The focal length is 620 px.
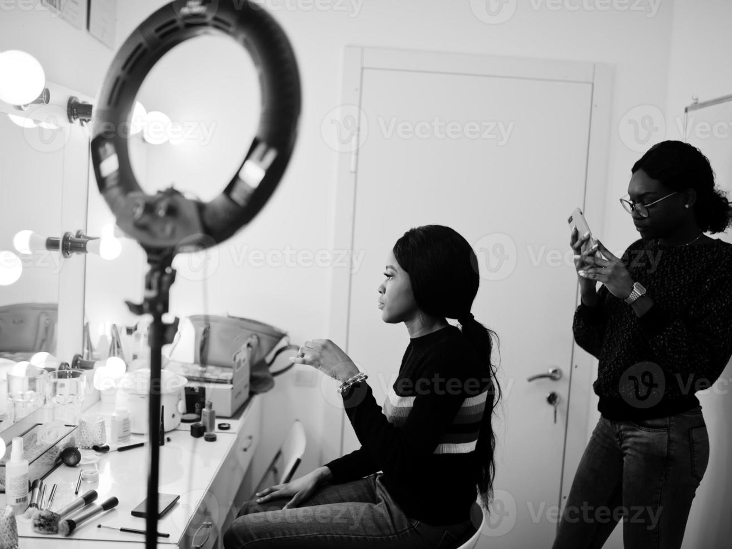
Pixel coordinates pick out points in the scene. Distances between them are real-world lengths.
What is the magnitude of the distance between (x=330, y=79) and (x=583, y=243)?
1184mm

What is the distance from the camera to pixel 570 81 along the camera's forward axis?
2287mm

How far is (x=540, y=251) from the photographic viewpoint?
2343 mm

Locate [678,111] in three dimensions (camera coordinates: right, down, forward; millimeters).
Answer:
(1130, -590, 2206)

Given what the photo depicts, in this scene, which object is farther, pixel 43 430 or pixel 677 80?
pixel 677 80

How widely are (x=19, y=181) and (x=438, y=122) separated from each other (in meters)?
1.40

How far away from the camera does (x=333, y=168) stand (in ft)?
7.65

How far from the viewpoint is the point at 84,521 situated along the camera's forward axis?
4.22 ft

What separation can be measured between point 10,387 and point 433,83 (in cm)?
167

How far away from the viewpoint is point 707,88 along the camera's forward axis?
6.57 ft

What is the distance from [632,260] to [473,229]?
73cm

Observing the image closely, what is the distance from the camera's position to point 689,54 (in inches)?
84.8

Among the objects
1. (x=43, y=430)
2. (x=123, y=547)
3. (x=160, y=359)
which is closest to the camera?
(x=160, y=359)

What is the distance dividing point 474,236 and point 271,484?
120cm

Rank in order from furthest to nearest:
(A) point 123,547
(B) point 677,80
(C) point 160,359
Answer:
(B) point 677,80 → (A) point 123,547 → (C) point 160,359

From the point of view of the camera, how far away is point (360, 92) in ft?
7.51

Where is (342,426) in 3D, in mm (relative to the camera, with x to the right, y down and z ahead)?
(-90, 589, 2402)

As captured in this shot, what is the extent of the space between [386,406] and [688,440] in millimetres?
743

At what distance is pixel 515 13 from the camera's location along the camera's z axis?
2289mm

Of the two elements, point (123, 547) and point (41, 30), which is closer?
point (123, 547)

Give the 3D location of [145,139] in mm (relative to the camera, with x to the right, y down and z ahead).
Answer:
(-764, -469, 2170)

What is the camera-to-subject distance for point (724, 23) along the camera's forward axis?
1.92 meters
